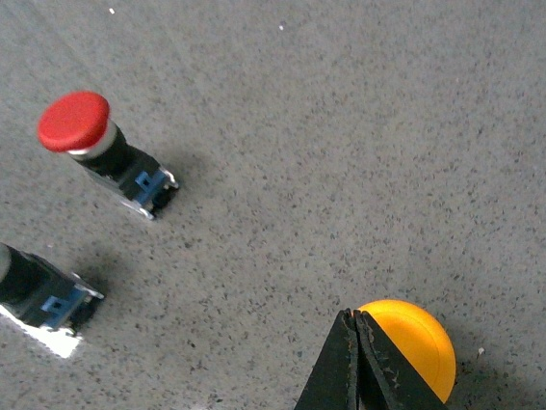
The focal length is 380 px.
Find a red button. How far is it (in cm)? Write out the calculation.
Location: (73, 123)
Edges: (38, 125), (108, 117)
Size in pixels = √((108 - 38)² + (125 - 117)²) = 70 px
Real size ≈ 3.5 cm
Depth = focal length · real size / size in pixels = 380 · 3.5 / 70 = 19.0 cm
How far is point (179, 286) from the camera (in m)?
0.228
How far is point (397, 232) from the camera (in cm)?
22.3
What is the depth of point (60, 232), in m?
0.258
